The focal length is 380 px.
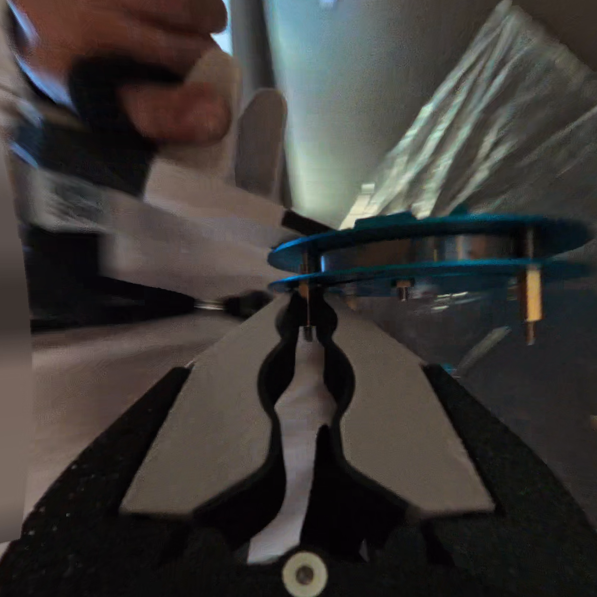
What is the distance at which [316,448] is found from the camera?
0.28 meters

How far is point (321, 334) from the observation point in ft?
0.40

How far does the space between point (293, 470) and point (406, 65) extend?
0.30 metres

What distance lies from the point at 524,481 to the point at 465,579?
2.5 centimetres

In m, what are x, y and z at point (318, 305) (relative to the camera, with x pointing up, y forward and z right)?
(-0.003, 0.127, 0.007)

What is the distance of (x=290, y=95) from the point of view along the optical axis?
18.23 inches

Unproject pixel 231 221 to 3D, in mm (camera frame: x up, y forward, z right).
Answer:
(27, 139, -23)

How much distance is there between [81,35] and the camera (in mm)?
154

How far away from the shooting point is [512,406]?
17.1 centimetres

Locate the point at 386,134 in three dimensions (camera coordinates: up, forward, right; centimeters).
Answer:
(11.9, 29.2, 6.5)

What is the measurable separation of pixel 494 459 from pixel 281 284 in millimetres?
89

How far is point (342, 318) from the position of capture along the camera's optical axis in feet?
0.37

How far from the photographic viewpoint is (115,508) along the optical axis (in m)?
0.06

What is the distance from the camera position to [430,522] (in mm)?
58

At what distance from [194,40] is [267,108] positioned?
0.04 m

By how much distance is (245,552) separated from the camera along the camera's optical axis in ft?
0.31

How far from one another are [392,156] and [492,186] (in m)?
0.10
